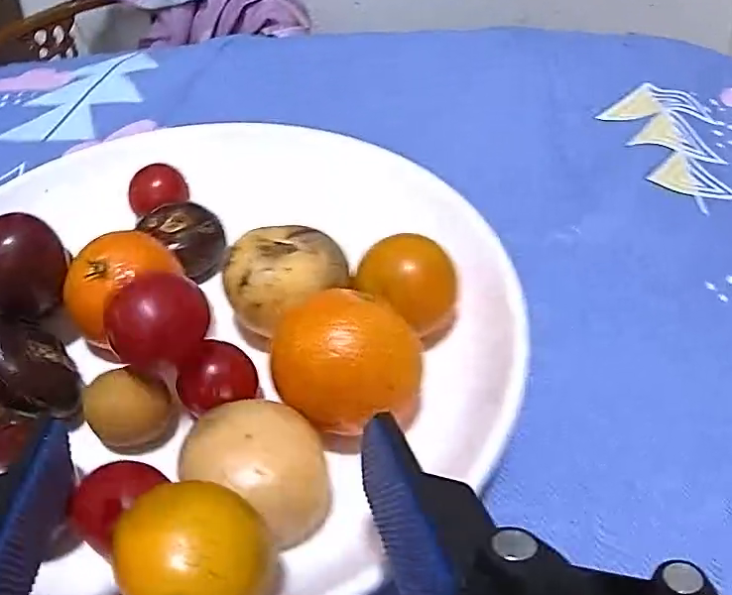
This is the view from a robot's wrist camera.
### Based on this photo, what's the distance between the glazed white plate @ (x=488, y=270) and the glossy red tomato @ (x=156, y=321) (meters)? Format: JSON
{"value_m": 0.117}

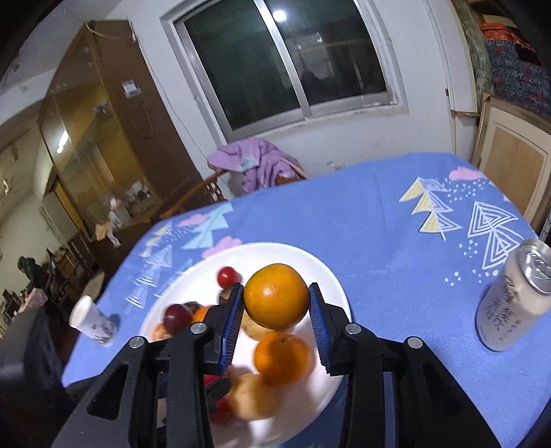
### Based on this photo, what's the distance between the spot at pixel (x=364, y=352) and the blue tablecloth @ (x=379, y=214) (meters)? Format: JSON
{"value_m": 0.263}

